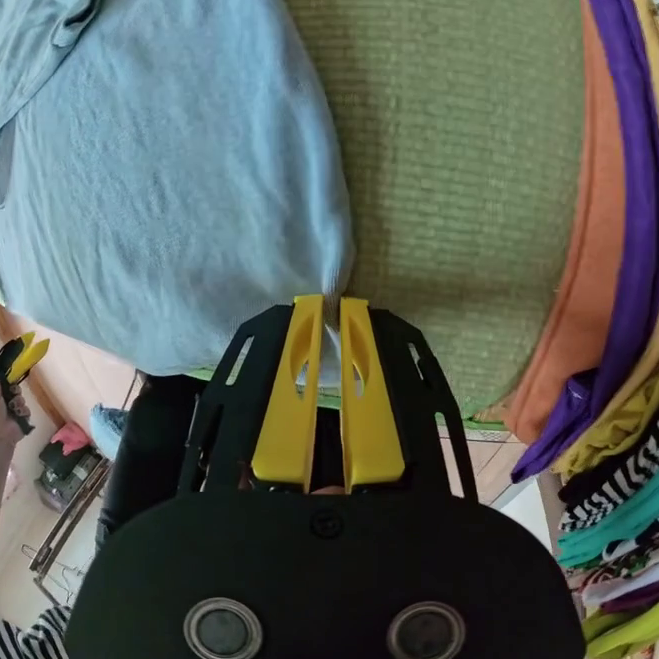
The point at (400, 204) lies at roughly 0.158 m from the camera.
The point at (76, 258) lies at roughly 0.224 m from the camera.
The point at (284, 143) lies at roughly 0.144 m from the camera.
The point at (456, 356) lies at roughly 0.201 m from the camera.
